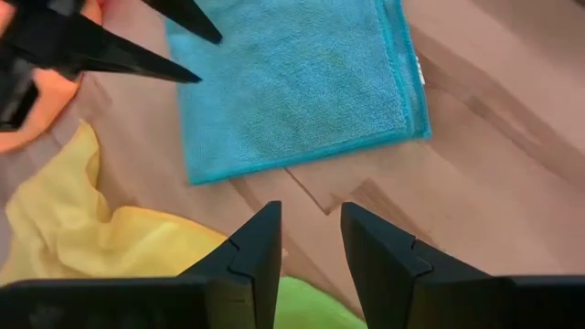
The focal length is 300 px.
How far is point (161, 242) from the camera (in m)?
0.267
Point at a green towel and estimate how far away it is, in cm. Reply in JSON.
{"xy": [307, 310], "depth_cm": 21.8}
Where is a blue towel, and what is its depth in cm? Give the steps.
Location: (307, 95)
Opposite edges: (178, 96), (411, 48)
Size in the image = sqrt((411 - 178)^2 + (96 - 48)^2) = 238 px
True size ≈ 20.1 cm
Depth = focal length * true size / size in the image = 300 * 20.1 / 238 = 25.3 cm
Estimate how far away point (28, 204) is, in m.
0.324
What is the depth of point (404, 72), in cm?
20.9
